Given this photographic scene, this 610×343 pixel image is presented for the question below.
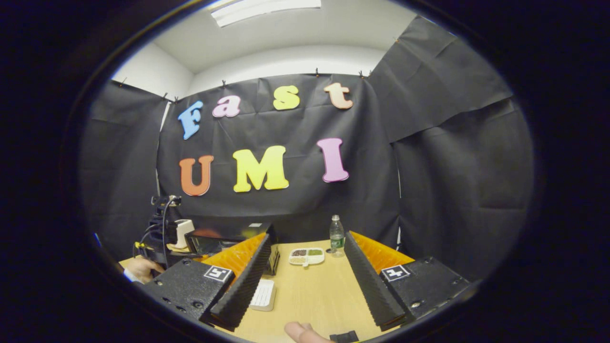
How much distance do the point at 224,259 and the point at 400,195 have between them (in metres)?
1.032

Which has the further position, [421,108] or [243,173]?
[243,173]

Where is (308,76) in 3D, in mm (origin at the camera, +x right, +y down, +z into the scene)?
(15, -913, 1028)

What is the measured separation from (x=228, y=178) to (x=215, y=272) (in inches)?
37.57

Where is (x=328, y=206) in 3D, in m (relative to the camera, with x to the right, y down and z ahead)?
(0.130, 0.221, 0.914)

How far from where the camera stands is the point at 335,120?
0.978 metres

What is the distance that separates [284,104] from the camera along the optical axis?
989mm

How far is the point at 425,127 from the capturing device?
56.5cm

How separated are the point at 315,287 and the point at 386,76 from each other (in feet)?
4.427

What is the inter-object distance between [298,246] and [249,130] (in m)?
0.878

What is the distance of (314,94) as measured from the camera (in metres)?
1.009

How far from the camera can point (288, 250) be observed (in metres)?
0.709

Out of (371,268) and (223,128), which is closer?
(371,268)

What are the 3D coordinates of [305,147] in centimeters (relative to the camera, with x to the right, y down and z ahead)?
(-0.9, -19.2, 96.1)

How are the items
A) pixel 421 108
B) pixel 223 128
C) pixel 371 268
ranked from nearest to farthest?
pixel 371 268 → pixel 421 108 → pixel 223 128

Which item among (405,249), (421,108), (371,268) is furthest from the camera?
(405,249)

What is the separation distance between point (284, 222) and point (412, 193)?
79.0cm

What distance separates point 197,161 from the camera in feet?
2.836

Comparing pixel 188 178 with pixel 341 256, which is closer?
pixel 341 256

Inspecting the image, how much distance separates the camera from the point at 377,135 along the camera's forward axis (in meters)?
0.928

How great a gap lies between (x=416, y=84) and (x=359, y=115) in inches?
19.25

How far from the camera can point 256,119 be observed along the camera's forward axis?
3.158 feet

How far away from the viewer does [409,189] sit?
0.760m
